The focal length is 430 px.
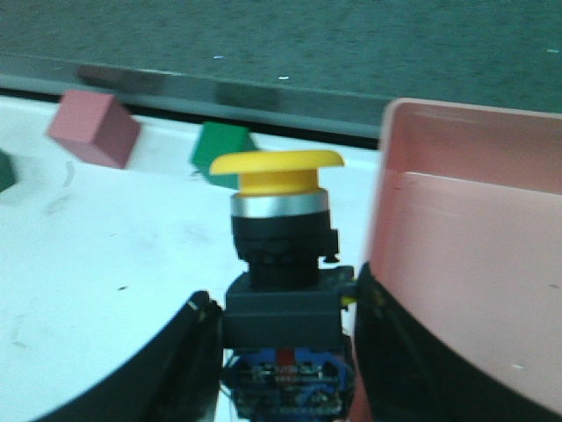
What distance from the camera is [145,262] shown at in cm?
43.7

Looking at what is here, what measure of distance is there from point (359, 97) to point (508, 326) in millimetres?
216

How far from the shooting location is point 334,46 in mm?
379

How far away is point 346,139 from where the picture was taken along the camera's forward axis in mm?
439

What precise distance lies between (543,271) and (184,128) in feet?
1.24

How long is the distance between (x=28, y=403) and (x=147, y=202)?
0.22m

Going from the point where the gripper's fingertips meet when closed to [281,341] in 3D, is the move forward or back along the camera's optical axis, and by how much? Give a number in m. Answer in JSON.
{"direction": "back", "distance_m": 0.018}

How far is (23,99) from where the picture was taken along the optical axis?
22.39 inches

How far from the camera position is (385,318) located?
8.8 centimetres

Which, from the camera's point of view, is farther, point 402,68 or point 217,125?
point 217,125

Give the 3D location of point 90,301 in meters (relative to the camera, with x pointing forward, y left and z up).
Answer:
(0.431, 0.186, -0.099)

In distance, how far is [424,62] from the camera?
0.35 metres

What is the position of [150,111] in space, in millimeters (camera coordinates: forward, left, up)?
(517, 152, 107)

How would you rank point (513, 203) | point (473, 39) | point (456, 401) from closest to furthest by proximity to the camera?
1. point (456, 401)
2. point (473, 39)
3. point (513, 203)

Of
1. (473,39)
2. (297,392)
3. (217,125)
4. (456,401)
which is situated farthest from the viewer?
(217,125)

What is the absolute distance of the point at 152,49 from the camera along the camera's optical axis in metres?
0.42

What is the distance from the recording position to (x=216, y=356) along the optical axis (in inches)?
3.17

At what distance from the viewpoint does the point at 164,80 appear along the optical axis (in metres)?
0.42

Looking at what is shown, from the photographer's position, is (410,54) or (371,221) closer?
(371,221)

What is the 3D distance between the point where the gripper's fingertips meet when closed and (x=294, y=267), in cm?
2.0

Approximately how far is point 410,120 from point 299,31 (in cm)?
13.7

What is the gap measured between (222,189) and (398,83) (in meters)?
0.20

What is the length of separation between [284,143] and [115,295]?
9.00 inches

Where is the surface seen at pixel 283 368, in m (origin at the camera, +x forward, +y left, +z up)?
(0.100, -0.001, -0.039)

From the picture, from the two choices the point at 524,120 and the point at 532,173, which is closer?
the point at 524,120

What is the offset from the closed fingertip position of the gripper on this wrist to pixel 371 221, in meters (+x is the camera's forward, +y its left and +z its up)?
(0.177, -0.060, 0.018)

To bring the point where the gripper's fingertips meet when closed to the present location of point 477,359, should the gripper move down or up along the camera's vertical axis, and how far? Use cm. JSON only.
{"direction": "down", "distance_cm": 9.0}
